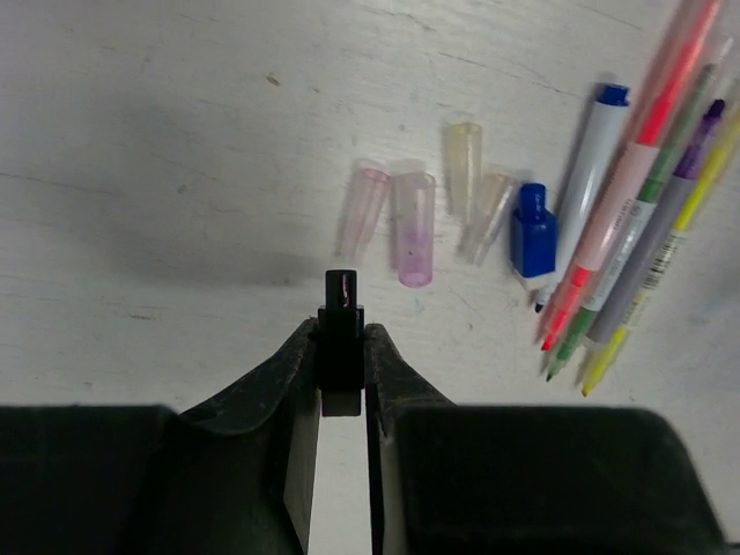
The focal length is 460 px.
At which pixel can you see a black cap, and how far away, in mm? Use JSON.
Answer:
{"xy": [342, 301], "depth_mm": 125}

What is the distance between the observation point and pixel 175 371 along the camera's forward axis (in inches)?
7.06

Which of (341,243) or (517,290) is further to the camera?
(517,290)

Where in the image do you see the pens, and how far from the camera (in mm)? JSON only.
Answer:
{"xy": [630, 220], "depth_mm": 165}

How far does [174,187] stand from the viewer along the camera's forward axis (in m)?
0.14

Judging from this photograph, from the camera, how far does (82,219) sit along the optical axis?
0.458 ft

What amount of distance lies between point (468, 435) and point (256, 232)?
13.0 cm

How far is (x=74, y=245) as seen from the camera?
0.14m

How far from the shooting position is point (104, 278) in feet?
0.50

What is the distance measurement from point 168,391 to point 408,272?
0.11 meters

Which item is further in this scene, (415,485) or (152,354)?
(152,354)

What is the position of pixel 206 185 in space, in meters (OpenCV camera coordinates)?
(-0.048, -0.030, 0.140)

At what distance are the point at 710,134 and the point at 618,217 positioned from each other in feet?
0.13

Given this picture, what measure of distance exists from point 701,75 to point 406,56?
0.318ft

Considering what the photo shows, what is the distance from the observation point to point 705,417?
265 millimetres

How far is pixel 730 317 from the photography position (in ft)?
0.71

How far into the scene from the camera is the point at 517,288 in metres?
0.18

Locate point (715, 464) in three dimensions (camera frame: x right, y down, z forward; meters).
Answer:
(0.236, 0.121, 0.299)

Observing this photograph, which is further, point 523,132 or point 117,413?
point 523,132
